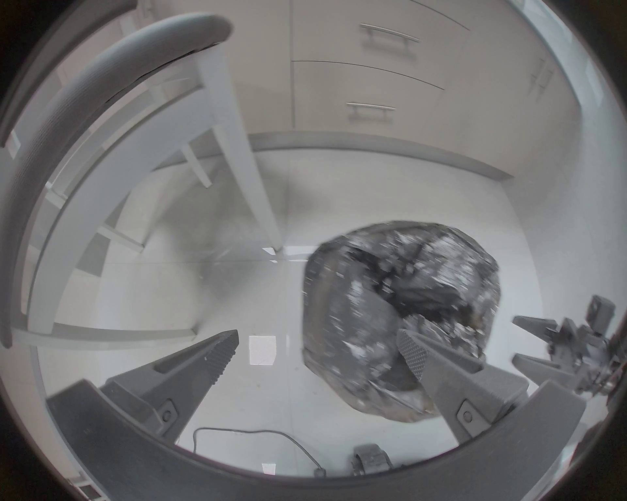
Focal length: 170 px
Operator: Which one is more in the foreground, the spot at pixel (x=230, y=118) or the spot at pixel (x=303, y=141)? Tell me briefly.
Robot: The spot at pixel (x=230, y=118), it seems.
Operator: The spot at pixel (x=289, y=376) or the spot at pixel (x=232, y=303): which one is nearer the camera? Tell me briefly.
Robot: The spot at pixel (x=289, y=376).
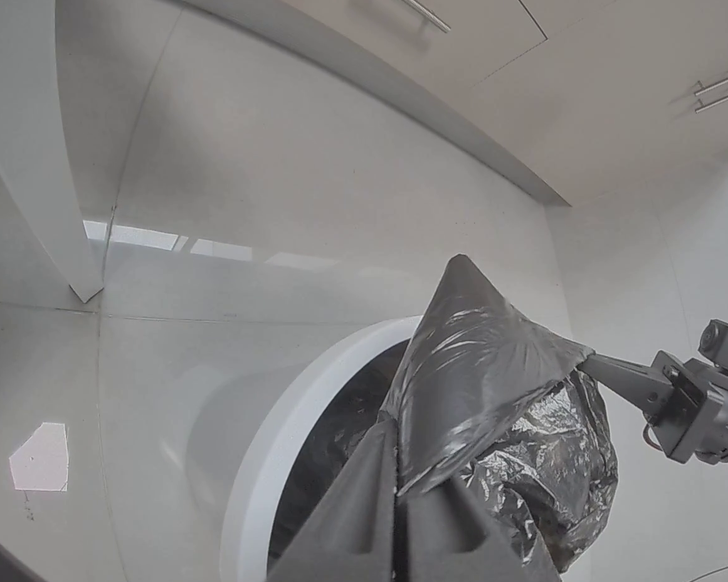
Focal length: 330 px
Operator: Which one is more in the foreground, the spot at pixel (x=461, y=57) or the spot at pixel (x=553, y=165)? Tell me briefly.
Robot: The spot at pixel (x=461, y=57), it seems.
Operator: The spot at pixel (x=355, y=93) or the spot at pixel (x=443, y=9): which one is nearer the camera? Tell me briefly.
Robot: The spot at pixel (x=443, y=9).
